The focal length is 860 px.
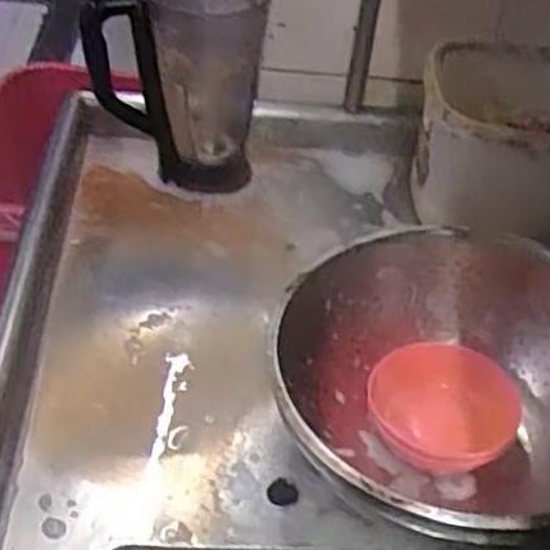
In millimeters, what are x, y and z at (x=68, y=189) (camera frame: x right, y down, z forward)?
(-246, -102, 1041)

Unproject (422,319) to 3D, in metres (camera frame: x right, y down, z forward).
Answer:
(0.149, 0.045, 0.867)

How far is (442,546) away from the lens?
73.9cm

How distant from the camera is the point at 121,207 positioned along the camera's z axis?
1055mm

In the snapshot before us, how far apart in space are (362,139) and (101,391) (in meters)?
0.51

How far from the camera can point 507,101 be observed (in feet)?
3.59

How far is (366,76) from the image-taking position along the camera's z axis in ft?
3.79

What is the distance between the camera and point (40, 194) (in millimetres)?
1037

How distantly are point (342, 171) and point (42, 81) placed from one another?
65.4cm

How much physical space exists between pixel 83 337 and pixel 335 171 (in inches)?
16.36

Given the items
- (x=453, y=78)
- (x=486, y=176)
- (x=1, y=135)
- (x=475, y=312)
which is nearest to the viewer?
(x=475, y=312)

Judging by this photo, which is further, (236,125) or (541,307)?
(236,125)

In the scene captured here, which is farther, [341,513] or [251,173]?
[251,173]

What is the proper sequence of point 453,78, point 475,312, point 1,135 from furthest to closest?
point 1,135, point 453,78, point 475,312

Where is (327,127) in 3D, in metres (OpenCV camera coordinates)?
(0.069, -0.194, 1.151)

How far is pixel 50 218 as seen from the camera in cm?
102.9

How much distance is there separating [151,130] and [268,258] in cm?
21.0

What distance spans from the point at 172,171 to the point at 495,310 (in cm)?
44.4

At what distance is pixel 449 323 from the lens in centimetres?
86.4

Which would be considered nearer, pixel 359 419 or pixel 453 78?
pixel 359 419

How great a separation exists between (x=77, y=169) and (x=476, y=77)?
1.661ft

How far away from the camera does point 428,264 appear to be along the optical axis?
845 mm

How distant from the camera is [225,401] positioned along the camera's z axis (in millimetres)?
834
